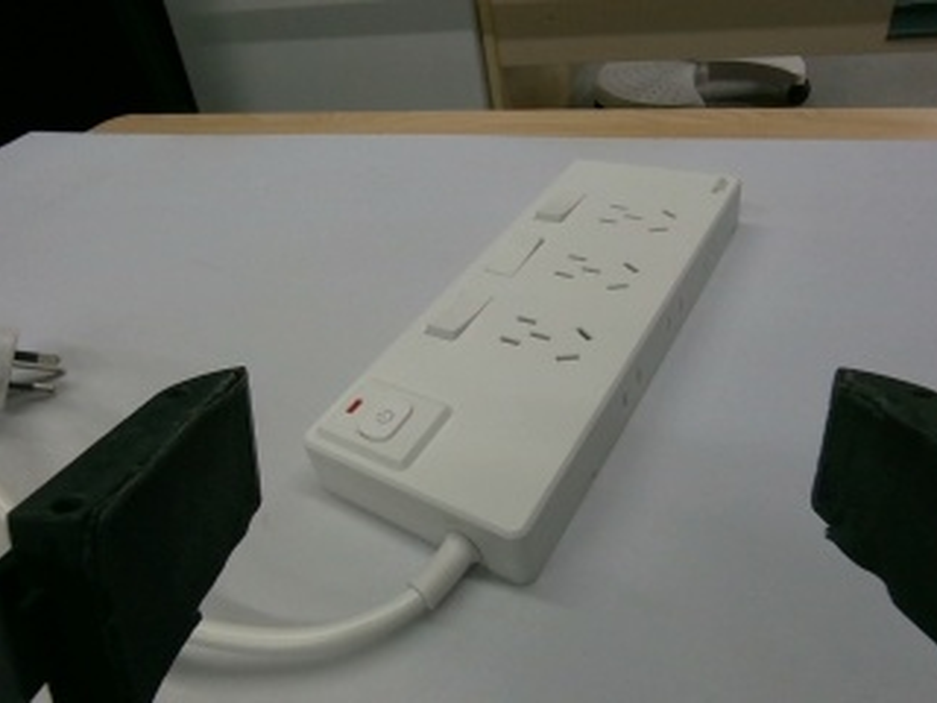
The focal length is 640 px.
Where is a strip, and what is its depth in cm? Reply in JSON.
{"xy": [560, 314], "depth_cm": 24.0}
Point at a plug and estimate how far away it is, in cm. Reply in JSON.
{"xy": [4, 358], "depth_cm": 26.9}
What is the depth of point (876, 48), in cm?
122.9
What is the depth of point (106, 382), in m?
0.293
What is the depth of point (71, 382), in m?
0.298
